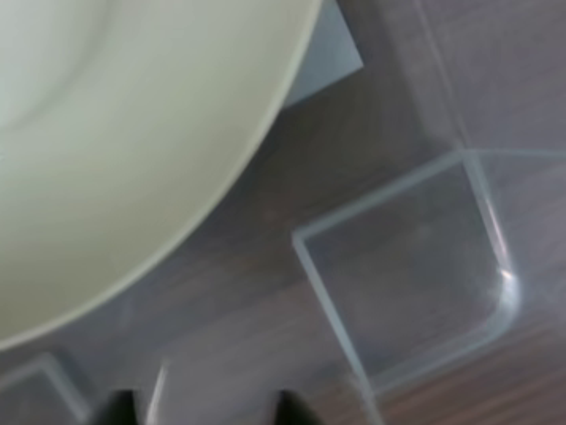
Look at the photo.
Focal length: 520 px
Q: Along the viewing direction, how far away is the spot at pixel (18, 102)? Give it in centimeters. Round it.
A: 15
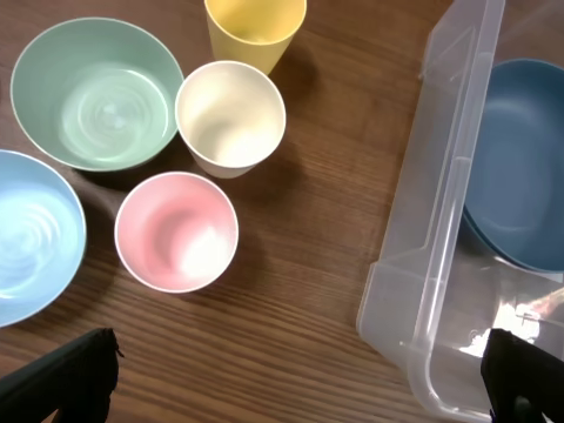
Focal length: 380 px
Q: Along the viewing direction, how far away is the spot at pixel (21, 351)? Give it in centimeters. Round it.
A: 29
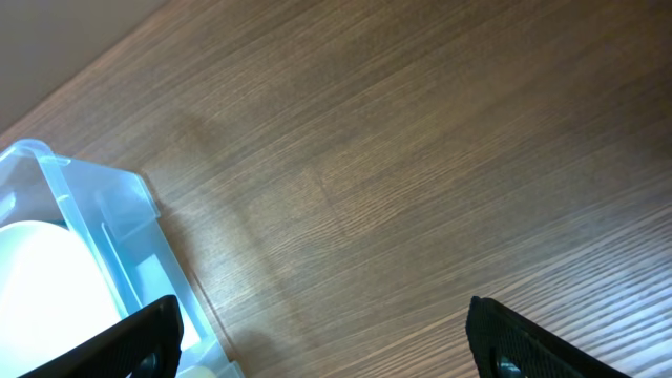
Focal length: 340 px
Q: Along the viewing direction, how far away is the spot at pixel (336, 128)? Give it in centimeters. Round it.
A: 39
